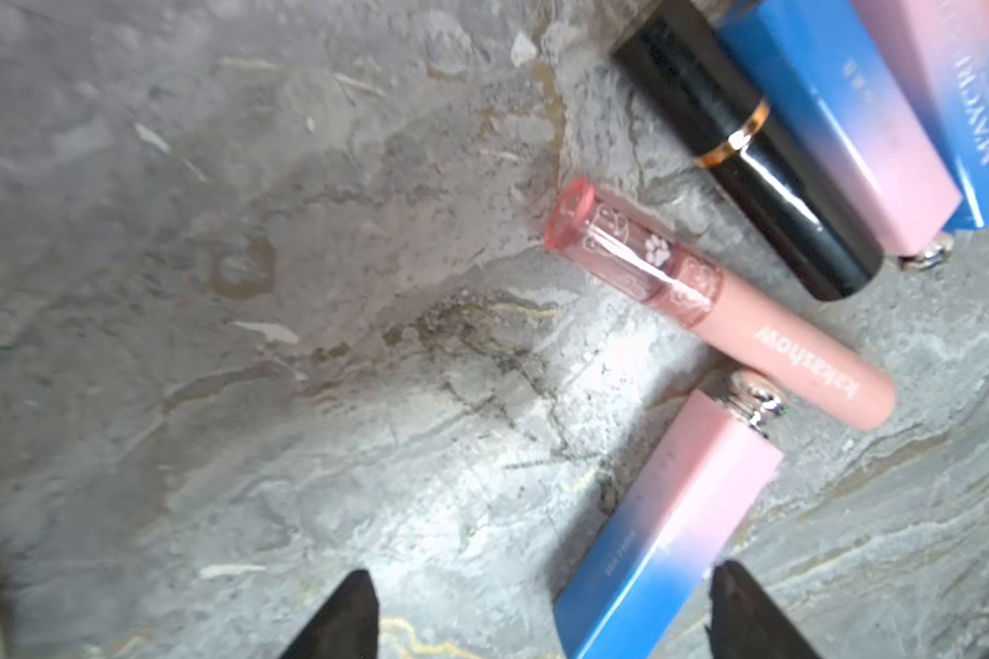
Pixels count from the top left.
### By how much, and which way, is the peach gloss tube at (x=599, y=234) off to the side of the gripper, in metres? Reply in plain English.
The lateral shift required before the jaws line up with the peach gloss tube at (x=599, y=234) is 0.012 metres right.

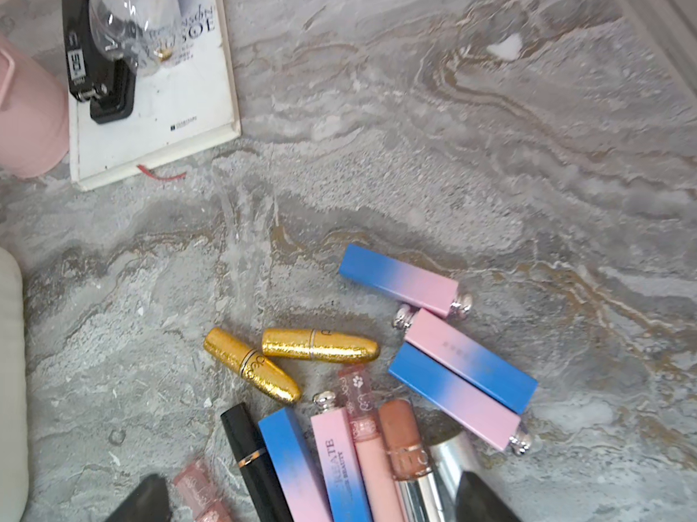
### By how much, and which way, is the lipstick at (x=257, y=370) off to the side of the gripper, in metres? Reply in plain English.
The lateral shift required before the jaws line up with the lipstick at (x=257, y=370) is 0.038 metres left.

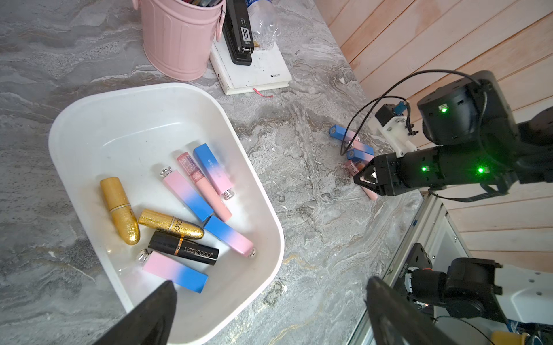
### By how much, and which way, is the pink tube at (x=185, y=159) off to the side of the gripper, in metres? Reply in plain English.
The lateral shift required before the jaws line up with the pink tube at (x=185, y=159) is 0.115 metres left.

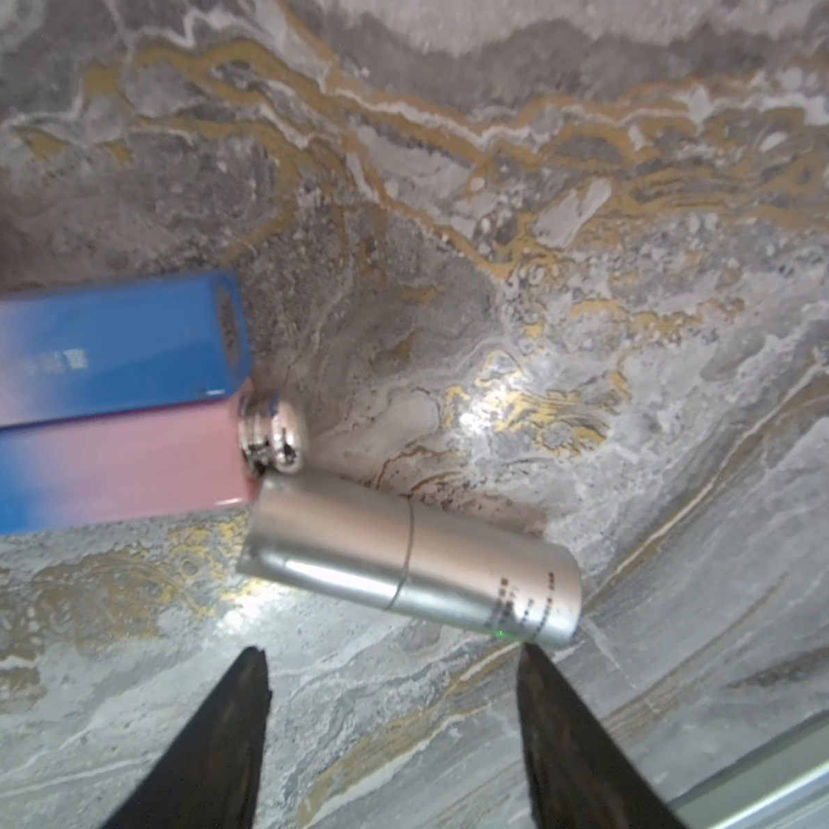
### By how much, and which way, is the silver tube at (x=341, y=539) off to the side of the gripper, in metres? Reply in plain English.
The lateral shift required before the jaws line up with the silver tube at (x=341, y=539) is 0.012 metres left.

